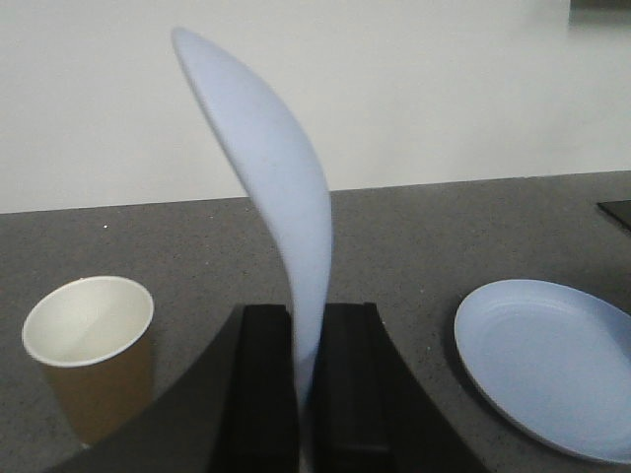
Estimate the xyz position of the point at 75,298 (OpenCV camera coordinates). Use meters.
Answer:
(-0.187, 0.067, 0.401)

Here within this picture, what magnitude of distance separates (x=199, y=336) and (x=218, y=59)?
46.3cm

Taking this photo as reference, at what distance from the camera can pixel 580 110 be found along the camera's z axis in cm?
82.9

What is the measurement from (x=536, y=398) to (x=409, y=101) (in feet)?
1.476

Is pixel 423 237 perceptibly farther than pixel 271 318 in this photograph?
Yes

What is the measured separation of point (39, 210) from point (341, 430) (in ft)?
2.395

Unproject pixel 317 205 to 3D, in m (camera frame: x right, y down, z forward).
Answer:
(0.003, -0.002, 0.104)

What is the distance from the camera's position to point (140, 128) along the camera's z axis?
2.200ft

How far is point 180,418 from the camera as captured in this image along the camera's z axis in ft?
0.242

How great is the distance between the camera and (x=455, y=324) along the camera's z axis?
518mm

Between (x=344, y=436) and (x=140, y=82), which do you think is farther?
(x=140, y=82)

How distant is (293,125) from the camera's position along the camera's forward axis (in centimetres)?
10.4

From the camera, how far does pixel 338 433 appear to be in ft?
0.257

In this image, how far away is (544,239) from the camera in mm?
713

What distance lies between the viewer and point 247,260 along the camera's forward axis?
63.2 centimetres

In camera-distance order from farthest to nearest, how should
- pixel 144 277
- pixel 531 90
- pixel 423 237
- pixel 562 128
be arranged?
pixel 562 128, pixel 531 90, pixel 423 237, pixel 144 277

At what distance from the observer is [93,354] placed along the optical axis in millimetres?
416

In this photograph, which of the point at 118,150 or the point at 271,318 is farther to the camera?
the point at 118,150

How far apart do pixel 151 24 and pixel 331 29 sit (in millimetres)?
233

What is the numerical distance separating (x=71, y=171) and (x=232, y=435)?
68.7 cm

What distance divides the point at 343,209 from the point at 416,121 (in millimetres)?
181

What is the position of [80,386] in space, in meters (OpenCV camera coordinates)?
(-0.156, 0.119, 0.343)

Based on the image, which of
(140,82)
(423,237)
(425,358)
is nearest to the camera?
(425,358)
